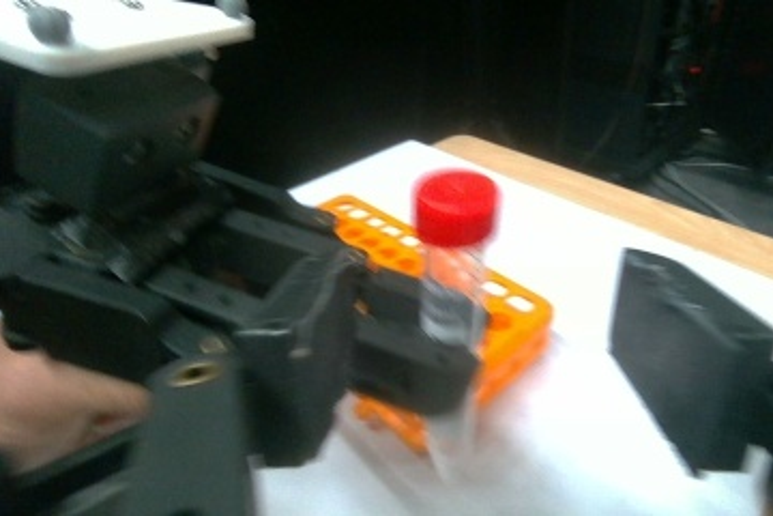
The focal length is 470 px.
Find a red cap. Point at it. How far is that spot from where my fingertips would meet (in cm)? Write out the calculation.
Where the fingertips would meet: pixel (474, 284), depth ≈ 11.2 cm
Red cap: pixel (456, 209), depth ≈ 10.2 cm
Ahead = object depth - fingertip depth = 10.2 - 11.2 = -1.0 cm
Right of the fingertips ≈ -0.5 cm
Down from the fingertips ≈ -1.7 cm
Straight-line distance = sqrt(ahead^2 + right^2 + down^2) = sqrt((-1.0)^2 + (-0.5)^2 + (-1.7)^2) = 2.0 cm
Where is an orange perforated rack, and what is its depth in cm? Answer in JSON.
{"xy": [372, 231], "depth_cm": 39.3}
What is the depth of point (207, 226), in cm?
14.7
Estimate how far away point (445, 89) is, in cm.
164.5
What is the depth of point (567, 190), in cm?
55.7
